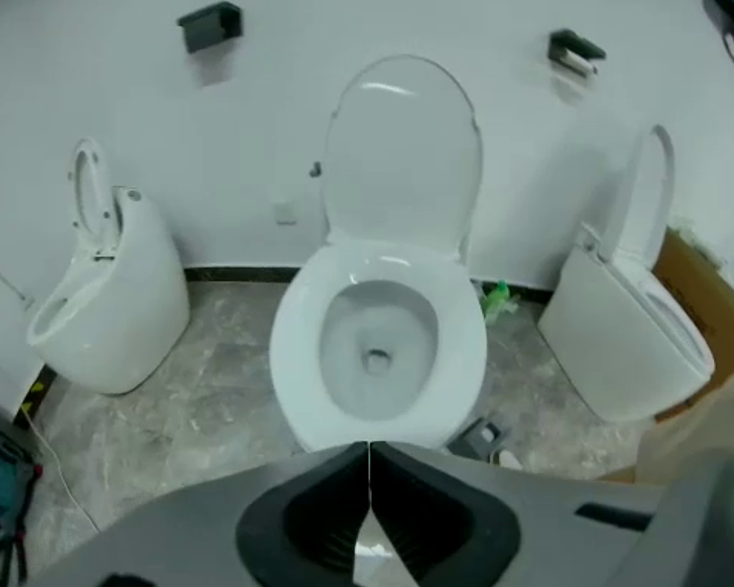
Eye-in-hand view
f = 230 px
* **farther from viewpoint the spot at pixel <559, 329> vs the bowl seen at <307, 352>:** spot at pixel <559, 329>
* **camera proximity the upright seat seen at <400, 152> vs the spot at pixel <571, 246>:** upright seat seen at <400, 152>
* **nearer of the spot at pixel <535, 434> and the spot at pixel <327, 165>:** spot at pixel <327, 165>
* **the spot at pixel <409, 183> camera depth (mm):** 505
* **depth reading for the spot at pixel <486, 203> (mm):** 852
